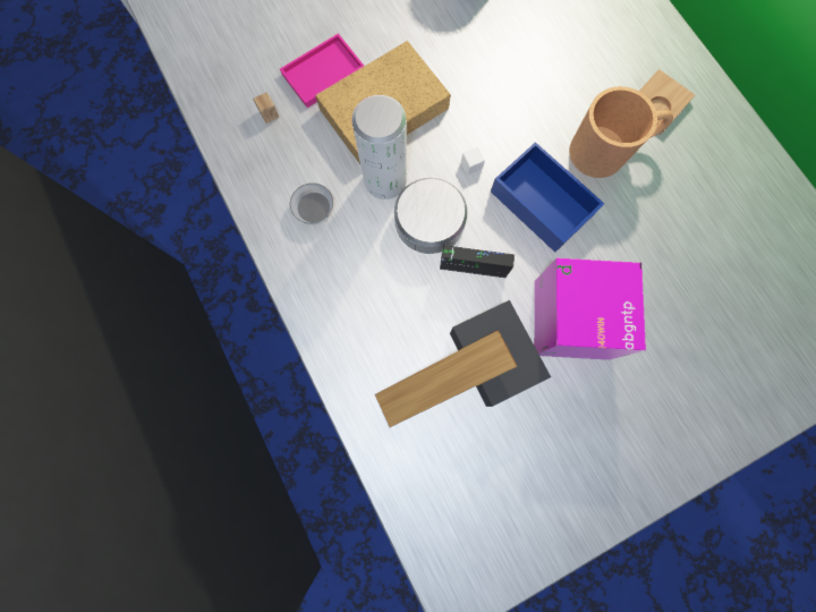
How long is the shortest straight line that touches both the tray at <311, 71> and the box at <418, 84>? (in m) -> 0.011 meters
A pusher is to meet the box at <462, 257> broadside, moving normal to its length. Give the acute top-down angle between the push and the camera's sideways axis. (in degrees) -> 81°
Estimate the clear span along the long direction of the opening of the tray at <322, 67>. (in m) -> 0.085 meters
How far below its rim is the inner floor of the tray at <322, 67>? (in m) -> 0.008 meters
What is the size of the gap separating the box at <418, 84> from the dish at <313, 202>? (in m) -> 0.054 meters
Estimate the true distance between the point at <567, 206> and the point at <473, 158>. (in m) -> 0.129 meters
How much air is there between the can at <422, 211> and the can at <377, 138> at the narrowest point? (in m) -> 0.007 meters
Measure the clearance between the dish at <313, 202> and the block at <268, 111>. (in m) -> 0.107 meters
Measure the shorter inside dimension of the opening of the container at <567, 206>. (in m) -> 0.062 meters
